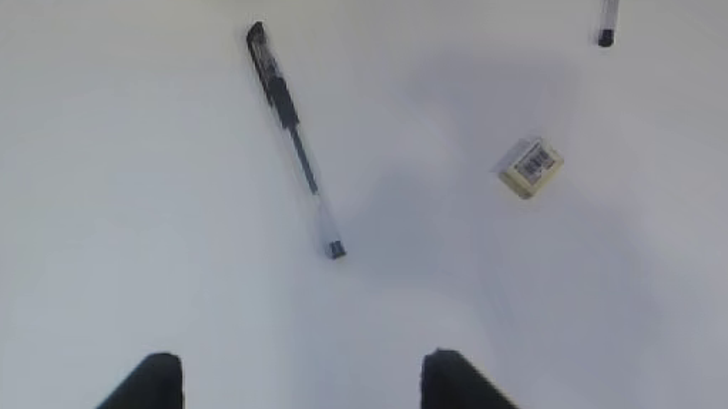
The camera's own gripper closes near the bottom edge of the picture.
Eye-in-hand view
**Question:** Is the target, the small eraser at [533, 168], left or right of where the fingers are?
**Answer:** Right.

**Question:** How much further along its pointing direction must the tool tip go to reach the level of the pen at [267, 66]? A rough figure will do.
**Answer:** About 0.32 m.

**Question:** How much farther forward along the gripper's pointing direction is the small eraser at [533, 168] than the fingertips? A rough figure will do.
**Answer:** About 0.30 m.

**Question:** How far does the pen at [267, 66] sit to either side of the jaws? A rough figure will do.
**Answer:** Left 0.02 m.

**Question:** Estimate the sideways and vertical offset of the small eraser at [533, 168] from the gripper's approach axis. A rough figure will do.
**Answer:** Right 0.14 m / down 0.05 m.

